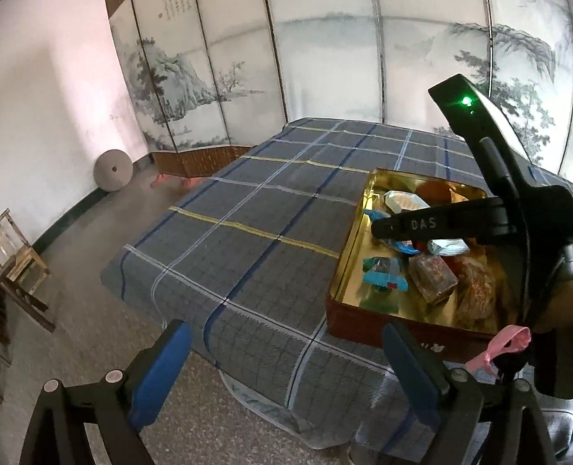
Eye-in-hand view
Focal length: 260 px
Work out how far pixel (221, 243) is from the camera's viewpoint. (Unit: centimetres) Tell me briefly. From the viewpoint of this photo, pixel (221, 243) is 32.9 centimeters away.
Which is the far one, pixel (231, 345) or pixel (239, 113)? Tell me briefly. Out of pixel (231, 345) and pixel (239, 113), the one further from the camera is pixel (239, 113).
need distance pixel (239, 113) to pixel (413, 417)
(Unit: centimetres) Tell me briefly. The Euclidean distance from pixel (239, 113) to pixel (413, 417) measures 156.8 centimeters.
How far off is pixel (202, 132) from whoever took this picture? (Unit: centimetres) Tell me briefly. Measured from the camera, pixel (202, 132) is 161.2 centimeters away.
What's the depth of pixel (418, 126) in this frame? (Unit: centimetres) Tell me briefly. The distance from the camera to pixel (418, 126) is 98.7 centimeters.
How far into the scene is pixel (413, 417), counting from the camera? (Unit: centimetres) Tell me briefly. From the lens, pixel (413, 417) is about 13.7 centimeters away.
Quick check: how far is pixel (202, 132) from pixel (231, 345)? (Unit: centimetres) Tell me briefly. distance from pixel (202, 132) to pixel (231, 345) is roughly 169.6 centimeters
